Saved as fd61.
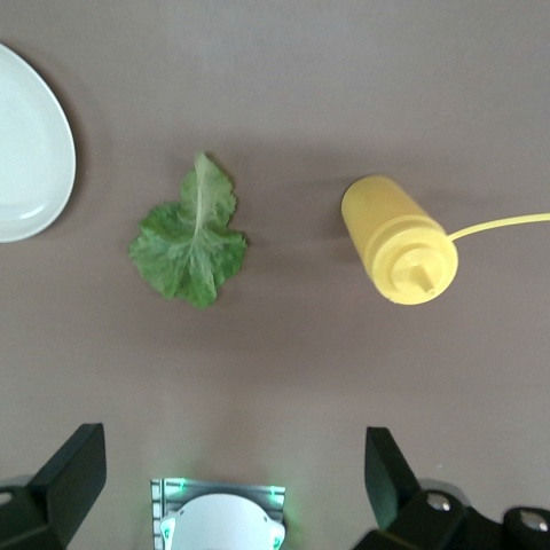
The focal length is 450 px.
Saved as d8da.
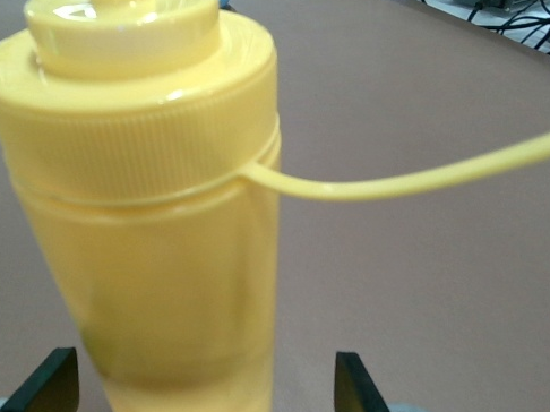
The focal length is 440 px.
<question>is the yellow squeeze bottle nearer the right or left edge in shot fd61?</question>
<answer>Right</answer>
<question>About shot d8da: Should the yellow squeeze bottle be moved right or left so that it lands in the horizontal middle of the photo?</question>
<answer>Right</answer>
